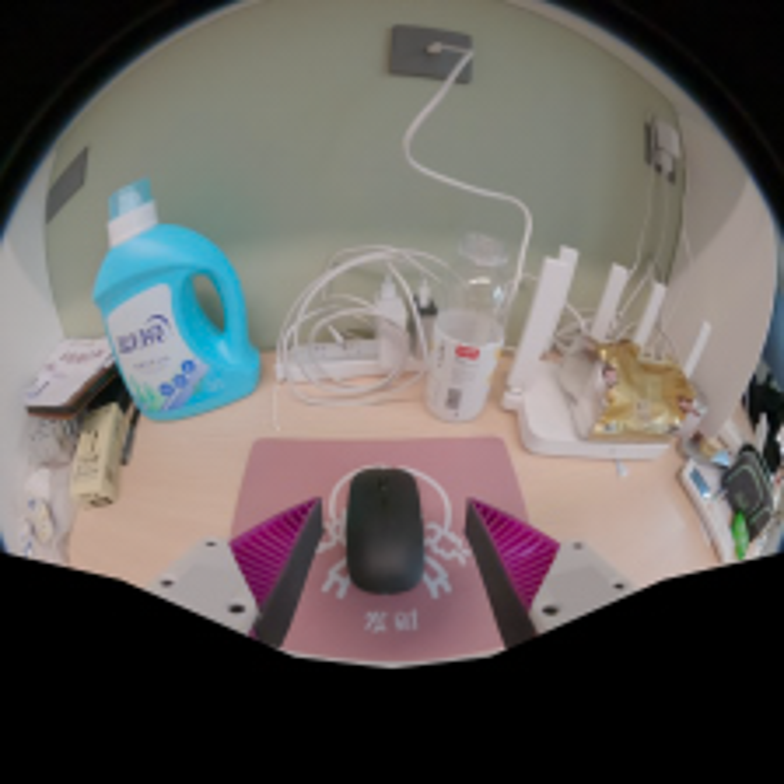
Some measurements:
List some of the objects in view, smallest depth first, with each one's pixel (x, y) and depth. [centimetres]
pink mouse pad: [449, 617]; 17.7 cm
black computer mouse: [383, 509]; 21.3 cm
clear plastic bottle: [470, 320]; 25.1 cm
blue detergent bottle: [173, 362]; 25.6 cm
white wifi router: [540, 404]; 29.9 cm
white power adapter: [390, 313]; 30.9 cm
white power strip: [351, 358]; 35.4 cm
white coiled cable: [313, 309]; 36.7 cm

